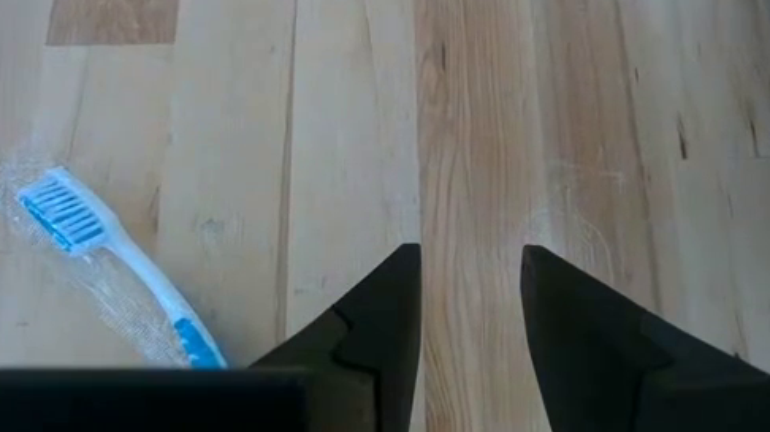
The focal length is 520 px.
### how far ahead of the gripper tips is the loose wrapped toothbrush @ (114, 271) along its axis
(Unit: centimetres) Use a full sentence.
Depth-wise, along the approach, the loose wrapped toothbrush @ (114, 271) lies in front of the fingers by 4.8 centimetres.

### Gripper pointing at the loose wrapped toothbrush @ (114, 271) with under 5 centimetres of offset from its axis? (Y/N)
N.

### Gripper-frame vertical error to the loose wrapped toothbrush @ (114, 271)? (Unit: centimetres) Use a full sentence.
For the arm to point straight at the loose wrapped toothbrush @ (114, 271), its up/down shift in the gripper frame is 3.1 centimetres down.

